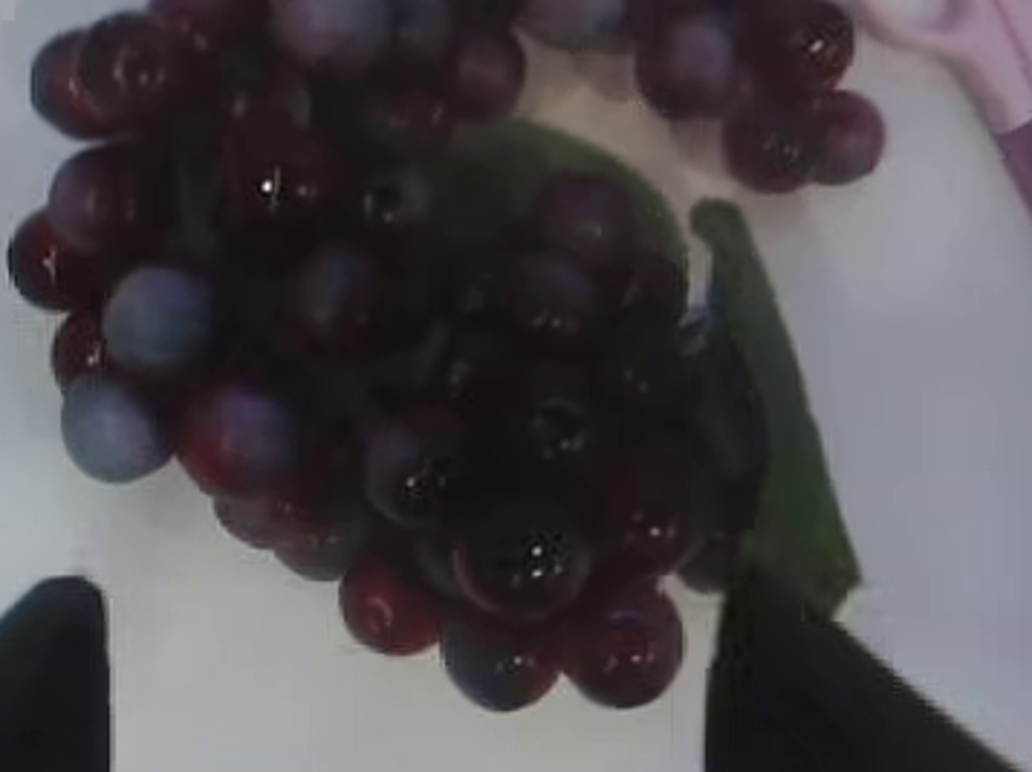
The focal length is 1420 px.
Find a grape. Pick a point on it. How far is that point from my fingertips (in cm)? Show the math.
Where the fingertips would meet: at (411, 672), depth ≈ 12.0 cm
Grape: at (429, 270), depth ≈ 22.2 cm
Forward = object depth - fingertip depth = 22.2 - 12.0 = 10.2 cm
Right of the fingertips ≈ 0.5 cm
Down from the fingertips ≈ -3.6 cm
Distance = √(forward² + right² + down²) = √(10.2² + 0.5² + (-3.6)²) = 10.8 cm
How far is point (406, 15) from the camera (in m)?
0.23
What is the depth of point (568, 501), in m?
0.20
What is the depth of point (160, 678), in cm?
25.1
